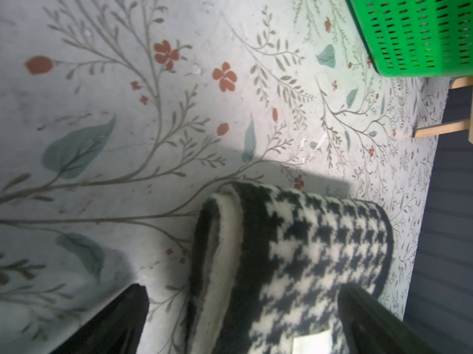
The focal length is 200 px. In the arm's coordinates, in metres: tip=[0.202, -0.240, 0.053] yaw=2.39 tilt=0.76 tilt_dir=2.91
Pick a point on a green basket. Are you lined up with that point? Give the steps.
Green basket: pixel (423, 36)
Going straight down, the gripper lands at: (240, 292)
Gap right in the picture ≈ 0.197 m
Gap up in the picture ≈ 0.160 m
Picture right, in the arm's axes = (cos(yaw), sin(yaw)) = (cos(2.39), sin(2.39)) = (-0.731, 0.683)
Picture up, in the arm's axes = (-sin(yaw), cos(yaw)) = (-0.683, -0.731)
Move = gap right · picture right + gap up · picture up = 0.197 · (-0.731, 0.683) + 0.160 · (-0.683, -0.731) = (-0.253, 0.018) m
Goal = tip + move = (0.202, -0.240) + (-0.253, 0.018) = (-0.051, -0.222) m
Length of the move = √((-0.253)² + 0.018²) = 0.254 m
Lined up (within 0.02 m)? 0.254 ≥ 0.02, so no
